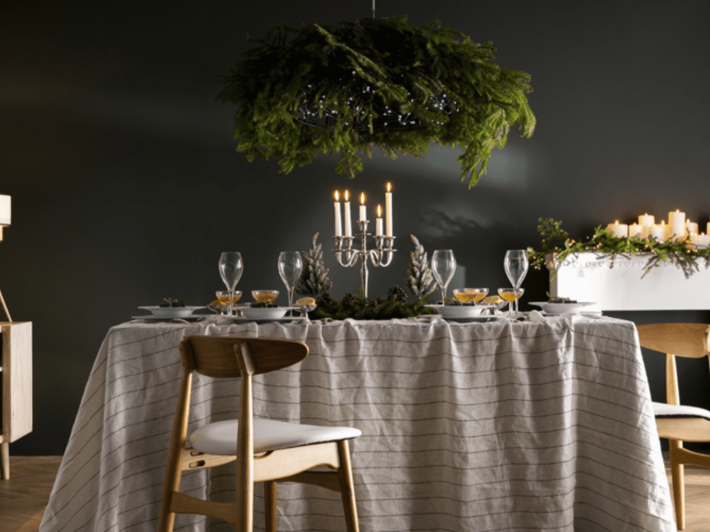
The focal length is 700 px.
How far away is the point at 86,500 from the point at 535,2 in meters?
3.70

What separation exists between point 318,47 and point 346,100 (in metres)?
0.19

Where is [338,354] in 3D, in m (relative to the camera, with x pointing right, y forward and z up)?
(-0.05, 2.24, -0.28)

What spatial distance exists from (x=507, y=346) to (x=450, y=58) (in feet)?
3.05

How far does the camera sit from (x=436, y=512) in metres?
2.24

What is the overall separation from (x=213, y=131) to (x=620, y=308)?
100 inches

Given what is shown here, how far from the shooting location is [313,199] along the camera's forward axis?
420 centimetres

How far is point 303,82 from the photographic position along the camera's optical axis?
2220 mm

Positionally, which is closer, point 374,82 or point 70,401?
point 374,82

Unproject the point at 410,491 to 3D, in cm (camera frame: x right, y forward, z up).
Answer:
(18, 225, -72)

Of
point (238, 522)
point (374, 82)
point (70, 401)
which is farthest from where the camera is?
point (70, 401)

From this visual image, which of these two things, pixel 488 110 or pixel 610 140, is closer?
pixel 488 110

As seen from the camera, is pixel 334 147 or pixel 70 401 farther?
pixel 70 401

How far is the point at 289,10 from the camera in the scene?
422cm

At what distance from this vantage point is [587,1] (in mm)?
4295

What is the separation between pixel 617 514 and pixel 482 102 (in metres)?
1.36

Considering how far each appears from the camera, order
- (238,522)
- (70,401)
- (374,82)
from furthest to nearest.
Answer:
(70,401), (374,82), (238,522)

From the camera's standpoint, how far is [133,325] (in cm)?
226

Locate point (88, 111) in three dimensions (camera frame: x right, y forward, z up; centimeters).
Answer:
(-159, 415, 92)

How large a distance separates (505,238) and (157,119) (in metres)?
2.20

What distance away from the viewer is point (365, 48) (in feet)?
7.27

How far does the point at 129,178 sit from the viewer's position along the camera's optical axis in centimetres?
415

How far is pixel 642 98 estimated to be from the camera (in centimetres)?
429
